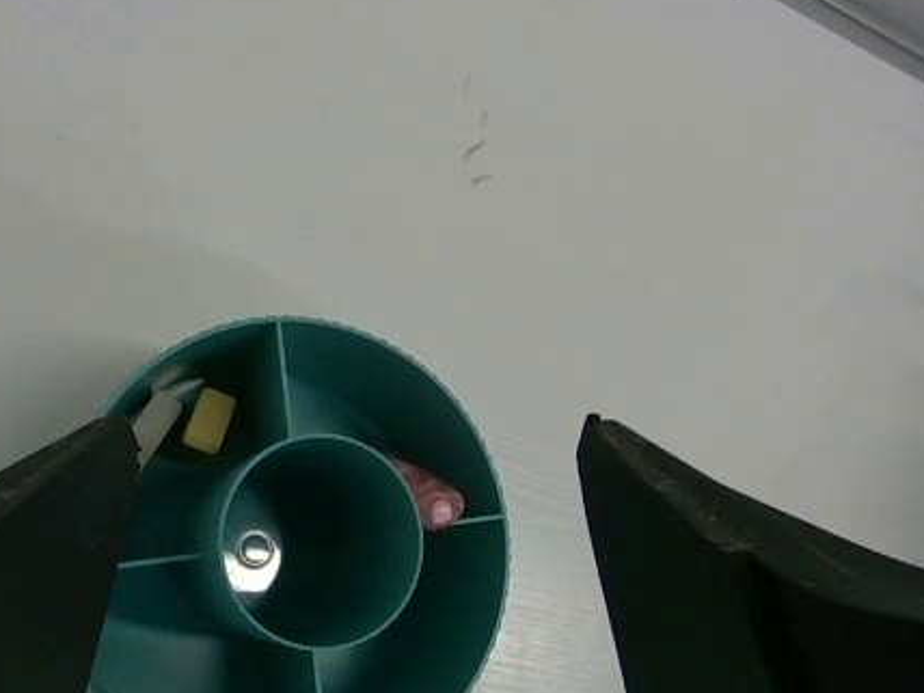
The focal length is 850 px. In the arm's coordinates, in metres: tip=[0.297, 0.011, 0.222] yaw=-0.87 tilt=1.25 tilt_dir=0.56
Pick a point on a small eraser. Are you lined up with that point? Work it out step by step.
Small eraser: at (208, 422)
Going straight down, the gripper lands at: (223, 518)
Error right in the picture ~ 0.002 m
Error up in the picture ~ 0.040 m
Picture right, in the arm's axes = (cos(yaw), sin(yaw)) = (cos(-0.87), sin(-0.87)) = (0.645, -0.764)
Picture up, in the arm's axes = (-sin(yaw), cos(yaw)) = (0.764, 0.645)
Move = error right * picture right + error up * picture up = 0.002 * (0.645, -0.764) + 0.040 * (0.764, 0.645) = (0.032, 0.024) m
Target = tip + move = (0.297, 0.011) + (0.032, 0.024) = (0.329, 0.035) m
Length of the move = sqrt(0.032**2 + 0.024**2) = 0.040 m
Lined up (within 0.02 m)? 0.040 >= 0.02, so no
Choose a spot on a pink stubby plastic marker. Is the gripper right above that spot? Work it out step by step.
Pink stubby plastic marker: at (439, 501)
Going straight down, the gripper lands at: (223, 518)
Error right in the picture ~ 0.076 m
Error up in the picture ~ 0.011 m
Picture right, in the arm's axes = (cos(yaw), sin(yaw)) = (cos(-0.87), sin(-0.87)) = (0.645, -0.764)
Picture up, in the arm's axes = (-sin(yaw), cos(yaw)) = (0.764, 0.645)
Move = error right * picture right + error up * picture up = 0.076 * (0.645, -0.764) + 0.011 * (0.764, 0.645) = (0.057, -0.051) m
Target = tip + move = (0.297, 0.011) + (0.057, -0.051) = (0.354, -0.040) m
Length of the move = sqrt(0.057**2 + (-0.051)**2) = 0.076 m
Lined up (within 0.02 m)? 0.076 >= 0.02, so no
